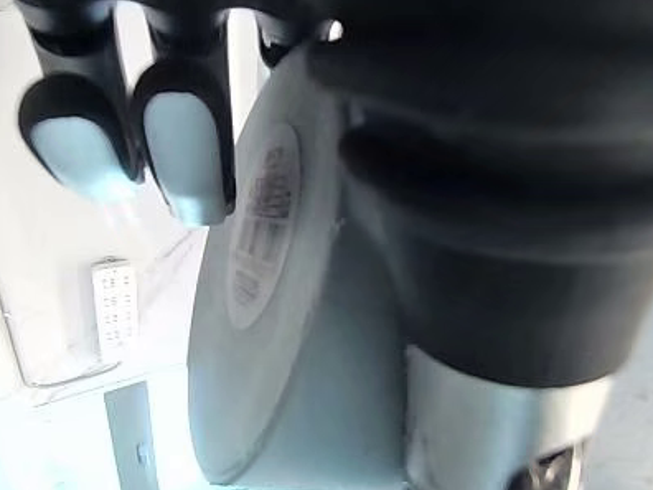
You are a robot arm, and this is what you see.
What distance separates the point at 437,383 from the camera?
Options: 0.8 cm | 7.7 cm | 1.7 cm | 3.7 cm
7.7 cm

distance from the point at 58,261 to the point at 601,457?
Options: 44.6 cm | 22.1 cm | 89.8 cm | 11.0 cm
89.8 cm

depth of the point at 84,104
Options: 5.6 cm | 9.9 cm
9.9 cm

Please tell me the depth of the point at 0,273 as seen from the camera.
Options: 81.6 cm | 40.5 cm
81.6 cm

Does the point at 427,216 appear deeper in the image than the point at 601,457?
Options: Yes | No
No

Can you tell if the point at 58,261 is closer to the camera than the point at 452,355?
Options: No | Yes
No

Any idea how far the point at 427,216 is from the point at 0,273?
Options: 183.8 cm | 93.1 cm
93.1 cm

